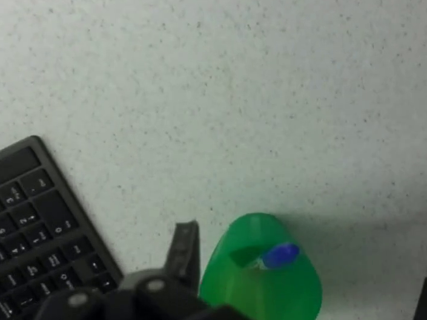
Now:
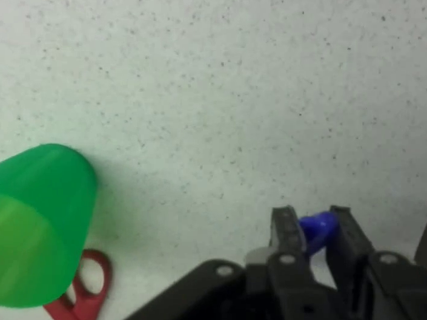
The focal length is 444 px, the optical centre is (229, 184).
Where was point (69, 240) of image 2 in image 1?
[300, 284]
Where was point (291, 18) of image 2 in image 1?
[411, 69]
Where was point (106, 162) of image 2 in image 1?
[285, 225]
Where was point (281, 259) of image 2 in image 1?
on the gripper
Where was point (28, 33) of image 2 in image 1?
[213, 141]
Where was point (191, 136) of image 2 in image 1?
[350, 183]
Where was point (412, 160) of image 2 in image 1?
out of view
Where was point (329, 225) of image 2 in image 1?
on the gripper
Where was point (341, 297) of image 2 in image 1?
on the gripper
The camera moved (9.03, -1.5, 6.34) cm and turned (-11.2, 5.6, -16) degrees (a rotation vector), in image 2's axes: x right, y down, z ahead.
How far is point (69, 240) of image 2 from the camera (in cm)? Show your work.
In image 1: (300, 284)
Lens distortion: small
Without the rotation = (300, 284) rotated by (11.2, -5.6, 16) degrees = (238, 205)
Shift in x = 238 - 69 = 169 px
Pixels from centre = 238 - 229 = 9 px
Depth = (focal length × move right - pixels from centre × move ahead) / shift = (444 × 9.03 - 9 × 6.34) / 169 = (4009.32 - 57.06) / 169 = 3952.26 / 169 = 23.4 cm
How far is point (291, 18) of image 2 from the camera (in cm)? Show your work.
In image 1: (411, 69)
Lens distortion: small
Without the rotation = (411, 69) rotated by (11.2, -5.6, 16) degrees = (409, 30)
Shift in x = 409 - 291 = 118 px
Pixels from centre = 409 - 229 = 180 px
Depth = (focal length × move right - pixels from centre × move ahead) / shift = (444 × 9.03 - 180 × 6.34) / 118 = (4009.32 - 1141.2) / 118 = 2868.12 / 118 = 24.3 cm
